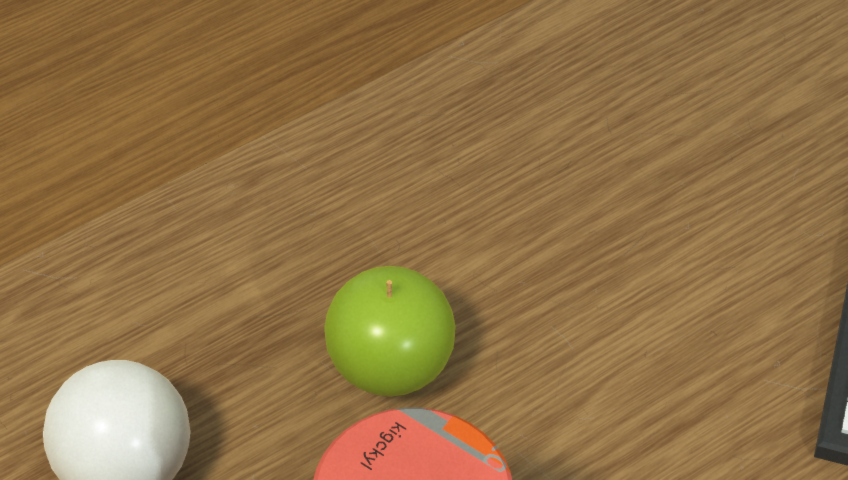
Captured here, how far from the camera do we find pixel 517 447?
0.86 m

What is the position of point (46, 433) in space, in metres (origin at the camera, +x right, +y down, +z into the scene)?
(-0.170, 0.087, 0.809)

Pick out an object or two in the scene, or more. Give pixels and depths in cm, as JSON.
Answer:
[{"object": "ball", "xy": [116, 425], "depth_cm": 79.3}]

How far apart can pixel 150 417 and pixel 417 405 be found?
141 mm

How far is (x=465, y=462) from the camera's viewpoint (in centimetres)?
71.2

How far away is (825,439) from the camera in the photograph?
84.9 cm

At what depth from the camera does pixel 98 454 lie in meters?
0.79

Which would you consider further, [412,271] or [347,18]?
[347,18]

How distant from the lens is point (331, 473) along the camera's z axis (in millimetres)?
708

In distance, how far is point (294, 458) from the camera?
0.86 meters

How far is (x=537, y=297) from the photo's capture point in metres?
0.92

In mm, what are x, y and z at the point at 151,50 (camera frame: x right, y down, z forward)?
(-312, -217, 2052)

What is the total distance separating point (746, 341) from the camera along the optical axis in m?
0.90

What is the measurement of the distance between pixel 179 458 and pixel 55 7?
136.8 centimetres

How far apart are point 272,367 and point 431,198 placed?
135 millimetres

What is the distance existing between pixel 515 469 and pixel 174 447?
0.16 m

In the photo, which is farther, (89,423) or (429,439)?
(89,423)

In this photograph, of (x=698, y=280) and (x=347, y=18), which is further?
(x=347, y=18)
